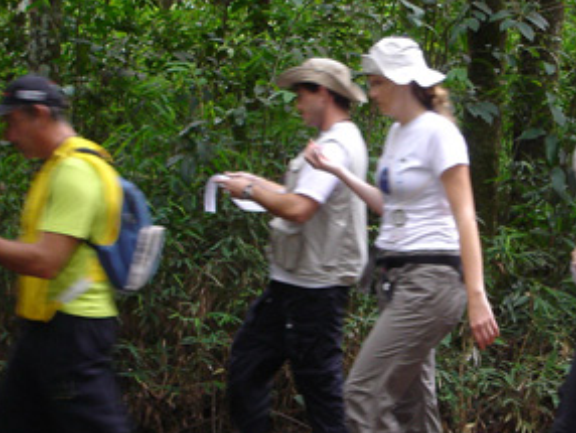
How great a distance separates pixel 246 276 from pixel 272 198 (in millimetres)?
1922

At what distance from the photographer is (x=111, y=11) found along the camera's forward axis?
854cm

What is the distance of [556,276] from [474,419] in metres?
1.31

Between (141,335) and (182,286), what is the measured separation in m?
0.35

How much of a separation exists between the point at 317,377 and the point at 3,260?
198 centimetres

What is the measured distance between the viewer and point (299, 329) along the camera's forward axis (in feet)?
18.6

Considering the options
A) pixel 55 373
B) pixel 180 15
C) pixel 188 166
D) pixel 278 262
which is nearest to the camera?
pixel 55 373

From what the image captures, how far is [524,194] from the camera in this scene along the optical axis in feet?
26.2

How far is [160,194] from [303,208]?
214 cm

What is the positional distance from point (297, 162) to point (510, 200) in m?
3.18

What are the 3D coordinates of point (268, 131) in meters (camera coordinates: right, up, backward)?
(-0.11, 0.51, -7.35)

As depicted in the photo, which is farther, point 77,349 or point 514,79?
point 514,79

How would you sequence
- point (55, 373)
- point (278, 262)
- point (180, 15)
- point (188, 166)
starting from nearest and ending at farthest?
point (55, 373)
point (278, 262)
point (188, 166)
point (180, 15)

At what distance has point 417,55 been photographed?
15.7 feet

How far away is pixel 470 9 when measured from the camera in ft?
25.9

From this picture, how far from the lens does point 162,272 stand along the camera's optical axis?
6.91 meters

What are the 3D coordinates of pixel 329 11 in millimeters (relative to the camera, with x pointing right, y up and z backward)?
(259, 1276, -7500)

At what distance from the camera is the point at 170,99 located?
745 cm

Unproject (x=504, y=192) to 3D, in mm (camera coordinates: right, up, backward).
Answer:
(1511, 169, -8320)

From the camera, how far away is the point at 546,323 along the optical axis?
7375mm

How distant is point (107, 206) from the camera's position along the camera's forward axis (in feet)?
14.1

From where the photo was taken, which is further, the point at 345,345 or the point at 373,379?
the point at 345,345
